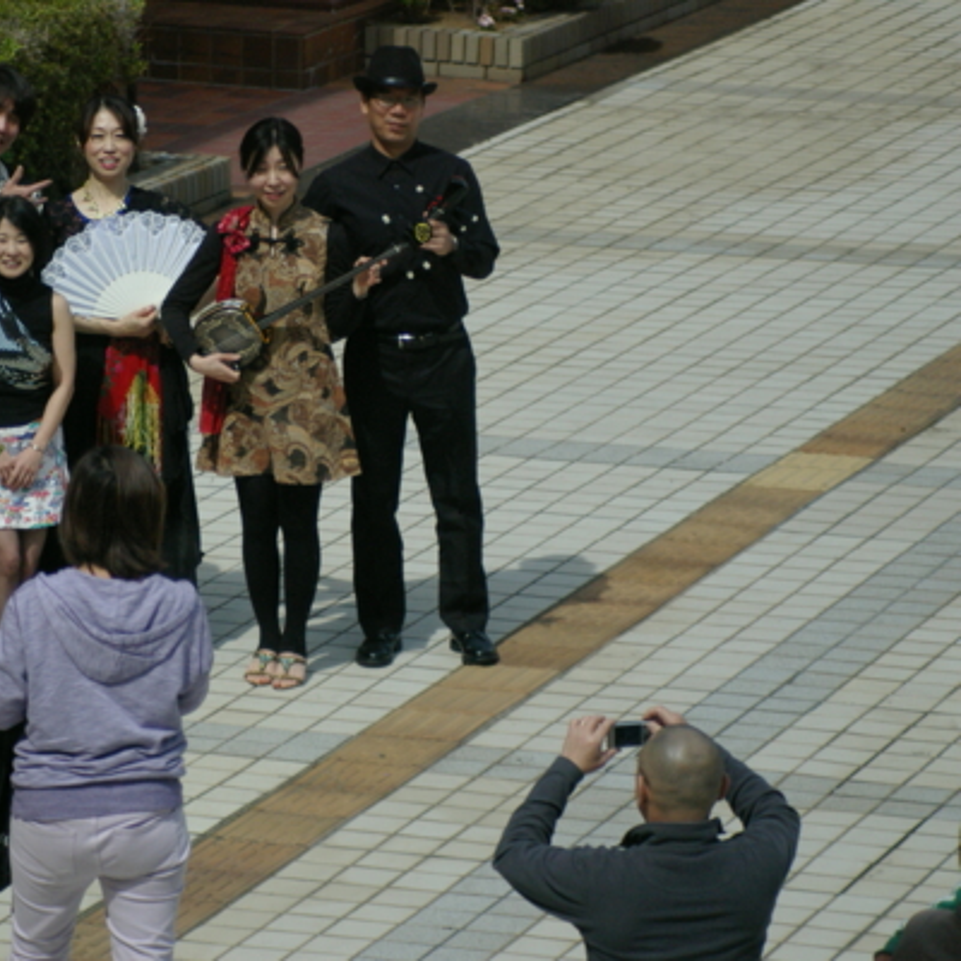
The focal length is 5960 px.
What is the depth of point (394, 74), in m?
17.342
